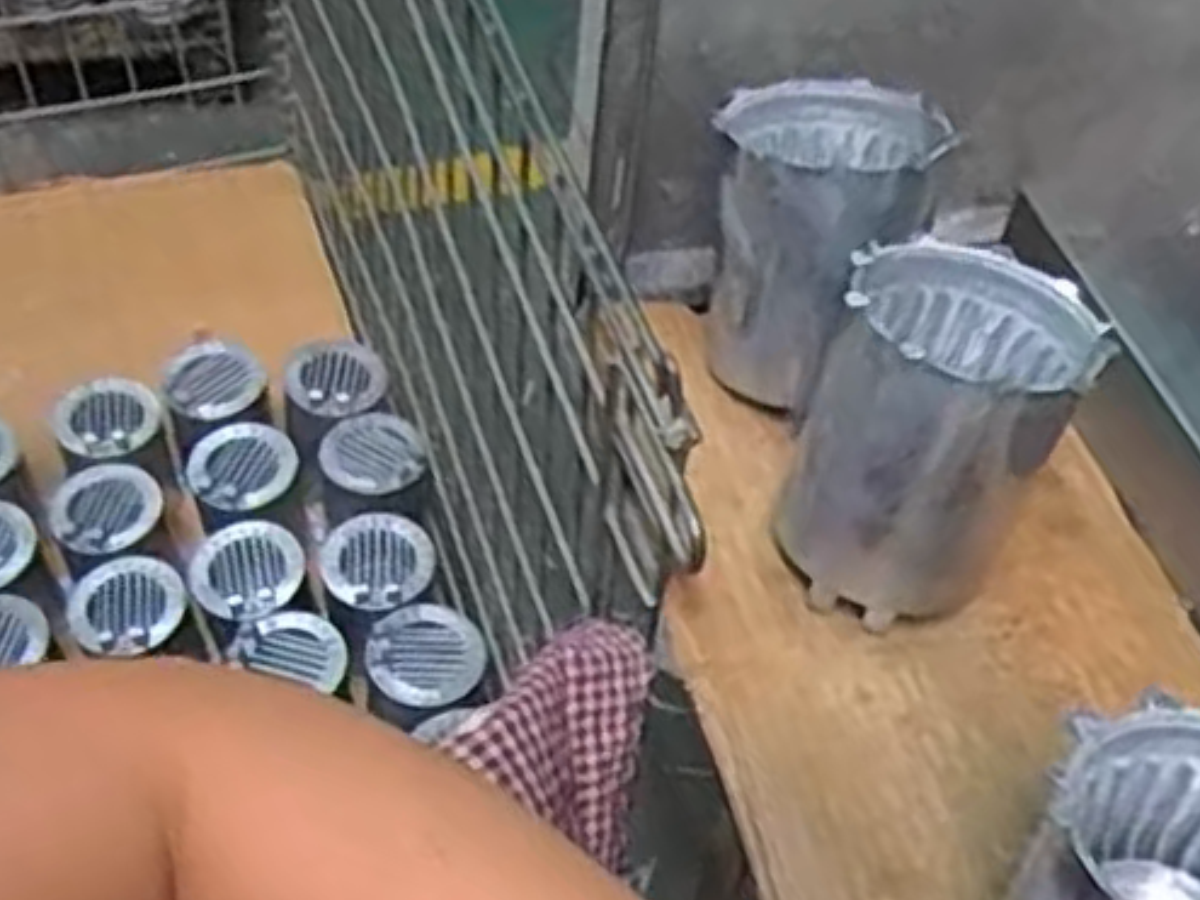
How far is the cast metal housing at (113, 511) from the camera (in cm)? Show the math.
Edge pixels: (47, 509), (165, 509)
Real span ~ 9.4 cm
Apparent span = 165 - 47 = 118 px
Focal length ~ 1420 px
Depth = focal length * real span / apparent span = 1420 * 9.4 / 118 = 113.1 cm
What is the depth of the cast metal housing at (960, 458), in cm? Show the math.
Edge pixels: (1012, 257), (863, 623)
Real span ~ 15.3 cm
Apparent span = sqrt((1012 - 863)**2 + (623 - 257)**2) = 395 px
Depth = focal length * real span / apparent span = 1420 * 15.3 / 395 = 55.0 cm
